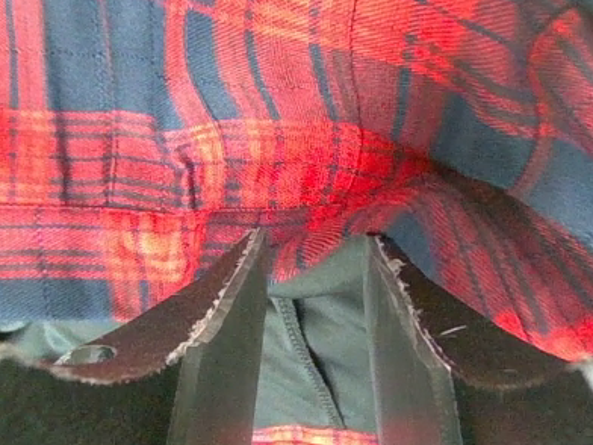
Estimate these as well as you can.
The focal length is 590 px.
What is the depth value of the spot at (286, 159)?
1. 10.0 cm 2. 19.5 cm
2
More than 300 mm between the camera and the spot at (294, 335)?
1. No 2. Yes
1
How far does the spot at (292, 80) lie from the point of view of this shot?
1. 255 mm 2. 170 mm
2
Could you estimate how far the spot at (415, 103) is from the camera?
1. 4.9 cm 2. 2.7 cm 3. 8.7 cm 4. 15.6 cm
4
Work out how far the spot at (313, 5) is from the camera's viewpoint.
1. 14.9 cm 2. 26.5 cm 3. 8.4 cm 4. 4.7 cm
1
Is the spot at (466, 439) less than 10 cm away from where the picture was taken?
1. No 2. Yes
2
